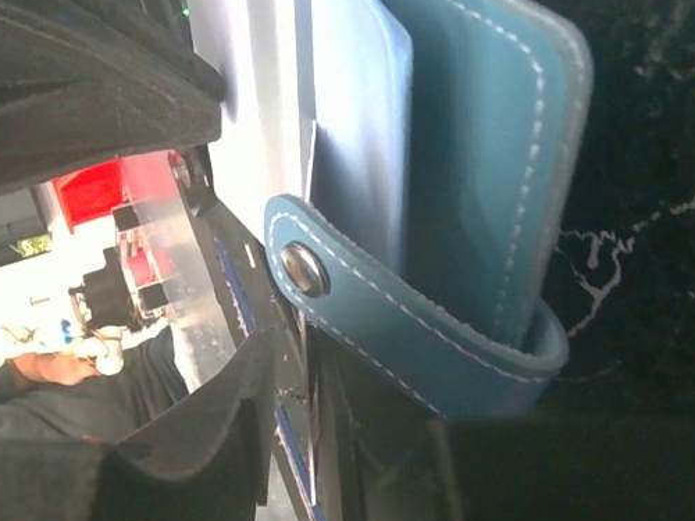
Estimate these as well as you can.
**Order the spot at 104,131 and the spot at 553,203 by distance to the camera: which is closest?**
spot at 553,203

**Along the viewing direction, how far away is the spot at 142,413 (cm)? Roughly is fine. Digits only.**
113

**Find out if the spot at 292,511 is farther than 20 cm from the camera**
Yes

